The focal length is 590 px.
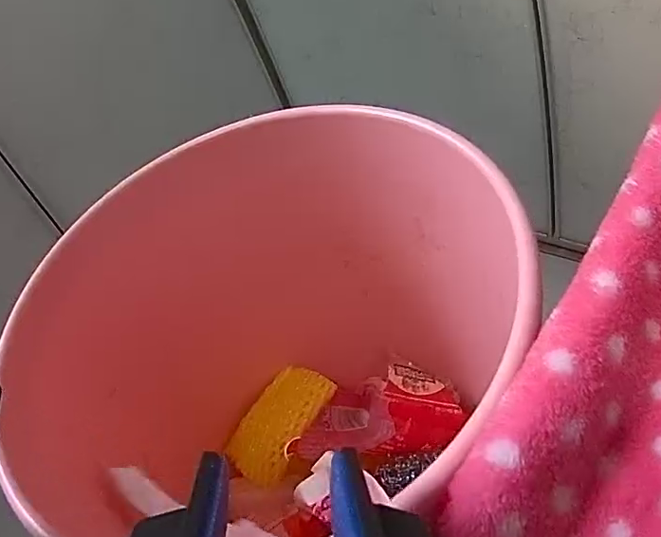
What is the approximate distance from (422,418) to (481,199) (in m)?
0.147

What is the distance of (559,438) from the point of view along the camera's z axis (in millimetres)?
124

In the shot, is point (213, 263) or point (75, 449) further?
point (213, 263)

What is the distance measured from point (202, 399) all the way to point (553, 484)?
25.7cm

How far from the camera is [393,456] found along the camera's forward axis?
311mm

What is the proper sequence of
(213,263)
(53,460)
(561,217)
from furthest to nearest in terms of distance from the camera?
(561,217) → (213,263) → (53,460)

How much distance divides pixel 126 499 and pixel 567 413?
0.199m

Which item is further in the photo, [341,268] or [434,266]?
[341,268]

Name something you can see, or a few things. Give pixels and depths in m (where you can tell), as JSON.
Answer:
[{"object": "red packet", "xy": [419, 400], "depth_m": 0.323}, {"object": "yellow foam net", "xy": [282, 424]}, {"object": "white foam strip", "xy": [144, 490]}]

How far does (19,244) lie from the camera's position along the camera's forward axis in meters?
0.525

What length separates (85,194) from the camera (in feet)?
1.898

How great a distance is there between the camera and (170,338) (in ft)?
1.031

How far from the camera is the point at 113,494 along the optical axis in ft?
0.775

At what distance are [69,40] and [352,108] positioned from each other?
1.327 ft

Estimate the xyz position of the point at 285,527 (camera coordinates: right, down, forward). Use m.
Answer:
(-0.024, 0.146, 0.307)

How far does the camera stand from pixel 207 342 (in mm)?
334

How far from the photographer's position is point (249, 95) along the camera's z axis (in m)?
0.742

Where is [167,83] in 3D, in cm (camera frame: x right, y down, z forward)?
(-18.3, -21.5, 63.2)
